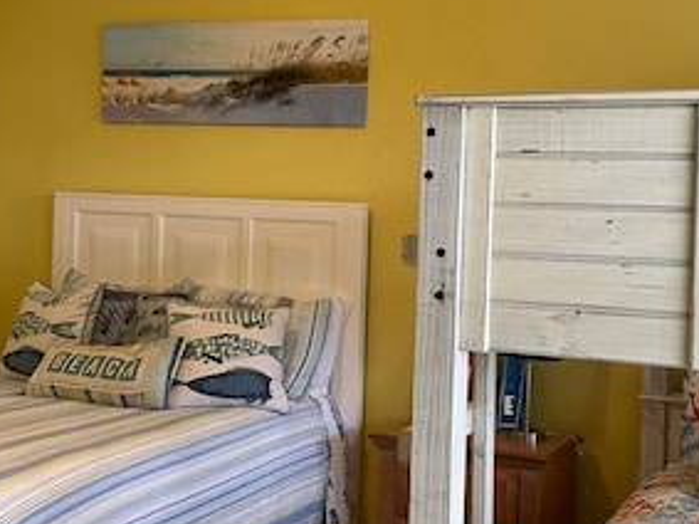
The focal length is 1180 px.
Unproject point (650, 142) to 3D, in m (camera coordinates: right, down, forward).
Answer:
(0.45, -0.18, 1.76)

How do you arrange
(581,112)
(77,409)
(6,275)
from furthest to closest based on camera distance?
(6,275) → (77,409) → (581,112)

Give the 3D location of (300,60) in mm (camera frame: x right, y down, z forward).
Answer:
(-181, -744, 4336)

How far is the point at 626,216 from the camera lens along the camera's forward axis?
5.84ft

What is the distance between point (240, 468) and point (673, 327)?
203 centimetres

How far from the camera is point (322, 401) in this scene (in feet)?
13.6

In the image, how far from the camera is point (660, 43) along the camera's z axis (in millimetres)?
3806

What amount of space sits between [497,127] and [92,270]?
3.13 m

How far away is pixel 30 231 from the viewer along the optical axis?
16.2ft

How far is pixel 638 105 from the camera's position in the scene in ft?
5.78

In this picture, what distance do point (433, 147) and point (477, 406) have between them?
68 cm

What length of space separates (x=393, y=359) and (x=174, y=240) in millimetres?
991

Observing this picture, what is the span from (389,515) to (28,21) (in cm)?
255

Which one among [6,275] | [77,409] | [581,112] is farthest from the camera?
[6,275]

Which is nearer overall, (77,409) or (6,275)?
(77,409)

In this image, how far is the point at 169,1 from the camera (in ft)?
15.1

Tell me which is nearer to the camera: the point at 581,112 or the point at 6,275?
the point at 581,112

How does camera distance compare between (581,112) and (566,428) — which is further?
(566,428)

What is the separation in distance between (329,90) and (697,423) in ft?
5.85

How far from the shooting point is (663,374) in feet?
12.0

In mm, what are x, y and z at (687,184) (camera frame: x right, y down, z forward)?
(501, -115, 1733)

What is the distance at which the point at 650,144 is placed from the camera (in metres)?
1.76

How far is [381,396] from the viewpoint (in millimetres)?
4268
